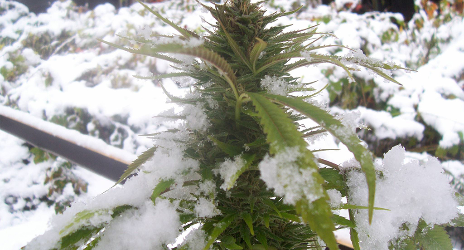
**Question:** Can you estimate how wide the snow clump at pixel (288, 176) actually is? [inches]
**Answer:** 0.9 inches.

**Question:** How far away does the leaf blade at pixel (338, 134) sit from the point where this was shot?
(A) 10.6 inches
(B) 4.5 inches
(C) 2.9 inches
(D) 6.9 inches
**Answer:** D

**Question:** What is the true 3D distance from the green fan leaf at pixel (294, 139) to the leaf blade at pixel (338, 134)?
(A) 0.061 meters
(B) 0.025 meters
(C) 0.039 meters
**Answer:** B

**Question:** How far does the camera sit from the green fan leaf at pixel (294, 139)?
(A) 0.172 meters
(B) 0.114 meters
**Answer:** A

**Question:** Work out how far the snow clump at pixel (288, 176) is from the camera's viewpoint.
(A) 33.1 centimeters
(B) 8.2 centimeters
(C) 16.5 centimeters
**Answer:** C

